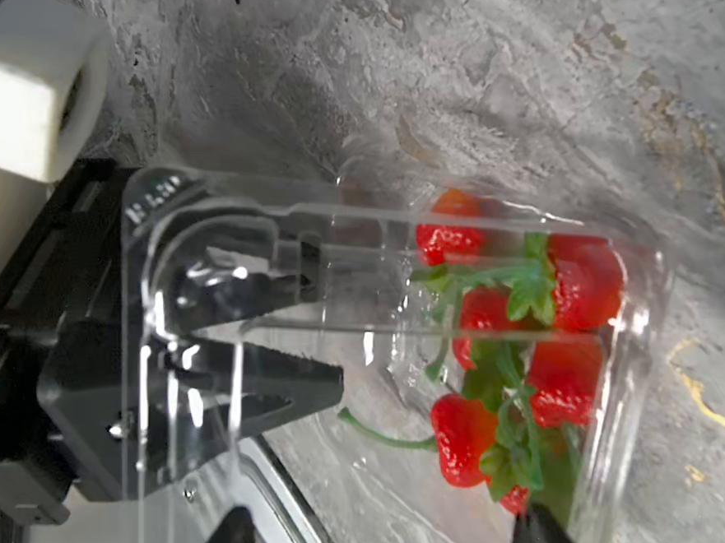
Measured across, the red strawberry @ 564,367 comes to 1.8 cm.
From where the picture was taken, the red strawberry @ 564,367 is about 14.5 cm away.
